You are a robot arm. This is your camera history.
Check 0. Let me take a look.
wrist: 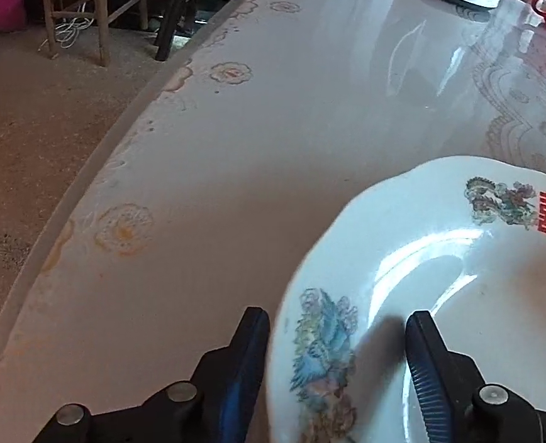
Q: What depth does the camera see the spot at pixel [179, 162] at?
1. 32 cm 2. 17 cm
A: 2
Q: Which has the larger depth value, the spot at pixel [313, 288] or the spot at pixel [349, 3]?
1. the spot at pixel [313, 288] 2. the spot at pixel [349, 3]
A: 2
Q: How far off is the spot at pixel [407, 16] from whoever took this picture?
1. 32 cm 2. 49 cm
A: 1
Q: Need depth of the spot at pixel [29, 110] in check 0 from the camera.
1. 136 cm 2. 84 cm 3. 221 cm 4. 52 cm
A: 1
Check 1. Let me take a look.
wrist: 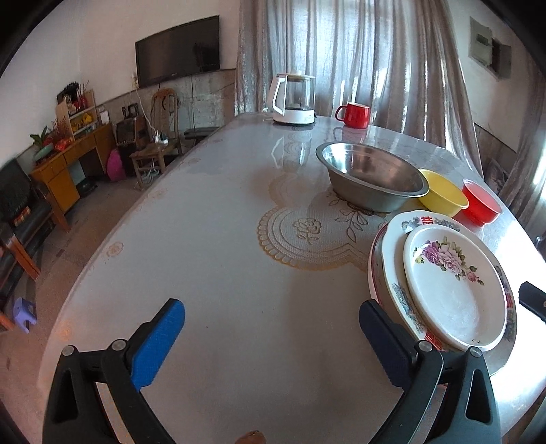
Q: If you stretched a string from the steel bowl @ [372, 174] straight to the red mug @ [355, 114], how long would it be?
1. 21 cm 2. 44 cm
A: 2
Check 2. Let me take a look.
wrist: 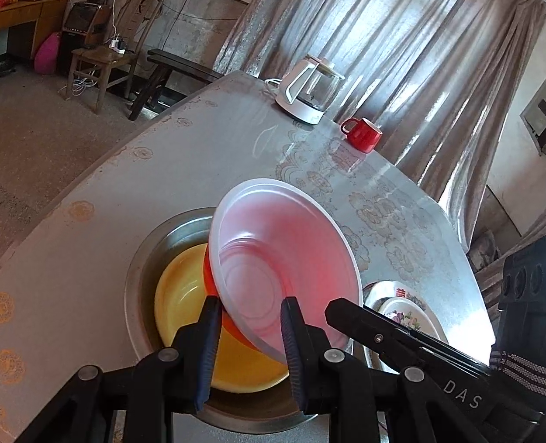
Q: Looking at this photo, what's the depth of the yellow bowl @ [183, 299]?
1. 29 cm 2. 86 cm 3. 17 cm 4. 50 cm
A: 3
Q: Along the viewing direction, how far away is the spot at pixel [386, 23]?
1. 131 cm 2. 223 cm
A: 1
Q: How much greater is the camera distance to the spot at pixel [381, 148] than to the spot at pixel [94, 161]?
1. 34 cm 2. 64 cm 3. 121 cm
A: 2
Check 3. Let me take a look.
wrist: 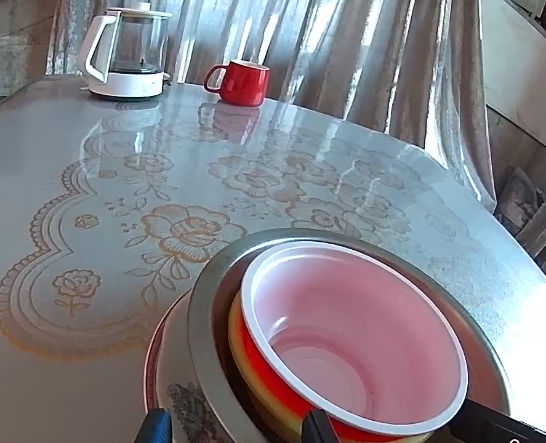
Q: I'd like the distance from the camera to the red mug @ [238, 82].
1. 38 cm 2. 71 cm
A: 2
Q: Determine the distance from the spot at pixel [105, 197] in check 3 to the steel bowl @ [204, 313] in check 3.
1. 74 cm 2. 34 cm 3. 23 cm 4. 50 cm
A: 3
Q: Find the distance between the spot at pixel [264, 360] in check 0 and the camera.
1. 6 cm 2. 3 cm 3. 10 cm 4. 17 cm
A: 3
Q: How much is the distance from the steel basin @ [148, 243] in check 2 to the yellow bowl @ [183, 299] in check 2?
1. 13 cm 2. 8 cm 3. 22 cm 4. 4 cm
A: 4
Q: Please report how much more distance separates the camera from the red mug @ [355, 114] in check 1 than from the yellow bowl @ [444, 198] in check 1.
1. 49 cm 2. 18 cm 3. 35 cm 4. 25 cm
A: 3
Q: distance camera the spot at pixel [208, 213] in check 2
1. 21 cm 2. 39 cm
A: 1
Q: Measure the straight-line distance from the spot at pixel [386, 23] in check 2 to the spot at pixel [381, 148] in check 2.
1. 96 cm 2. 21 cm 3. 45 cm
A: 1
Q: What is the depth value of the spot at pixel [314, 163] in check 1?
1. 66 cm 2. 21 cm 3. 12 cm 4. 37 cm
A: 4
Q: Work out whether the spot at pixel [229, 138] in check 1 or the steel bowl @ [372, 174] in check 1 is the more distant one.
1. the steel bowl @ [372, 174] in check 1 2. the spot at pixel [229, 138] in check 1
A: 2
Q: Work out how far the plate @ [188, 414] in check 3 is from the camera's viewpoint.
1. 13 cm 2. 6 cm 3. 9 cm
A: 1
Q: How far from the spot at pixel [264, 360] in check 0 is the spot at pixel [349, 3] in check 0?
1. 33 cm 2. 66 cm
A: 1
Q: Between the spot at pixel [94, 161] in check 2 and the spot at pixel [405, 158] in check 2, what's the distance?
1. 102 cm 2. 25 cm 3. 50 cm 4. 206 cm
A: 4
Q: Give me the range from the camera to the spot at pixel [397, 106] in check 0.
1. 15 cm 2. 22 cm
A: 2
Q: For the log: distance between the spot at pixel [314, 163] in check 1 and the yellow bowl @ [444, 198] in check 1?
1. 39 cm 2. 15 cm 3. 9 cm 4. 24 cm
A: 4
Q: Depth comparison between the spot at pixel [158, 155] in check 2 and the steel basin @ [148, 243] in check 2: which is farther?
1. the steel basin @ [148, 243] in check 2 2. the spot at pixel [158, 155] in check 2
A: 2
